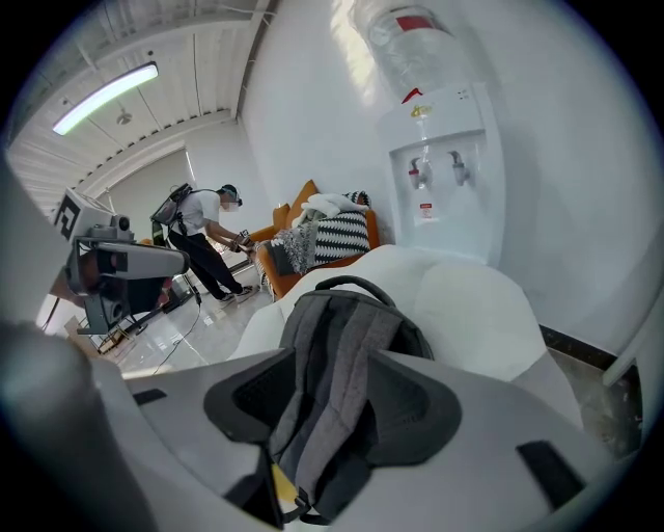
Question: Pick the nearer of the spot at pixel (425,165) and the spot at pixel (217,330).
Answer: the spot at pixel (425,165)

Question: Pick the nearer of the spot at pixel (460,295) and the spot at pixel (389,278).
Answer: the spot at pixel (460,295)

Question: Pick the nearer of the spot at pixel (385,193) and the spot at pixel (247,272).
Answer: the spot at pixel (385,193)

